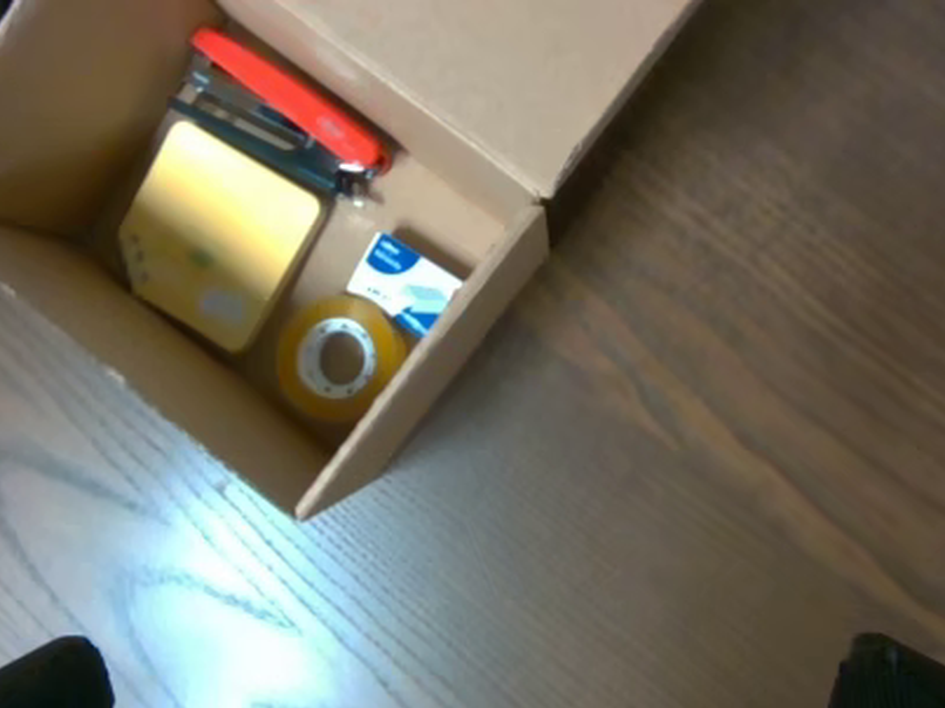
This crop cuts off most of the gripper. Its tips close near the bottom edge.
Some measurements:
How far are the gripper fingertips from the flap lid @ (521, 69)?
About 202 millimeters
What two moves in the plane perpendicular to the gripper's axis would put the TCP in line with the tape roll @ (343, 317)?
Left 53 millimeters / down 27 millimeters
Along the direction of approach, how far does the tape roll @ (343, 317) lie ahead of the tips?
About 250 millimeters
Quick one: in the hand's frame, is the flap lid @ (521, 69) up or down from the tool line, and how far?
Up 72 millimeters
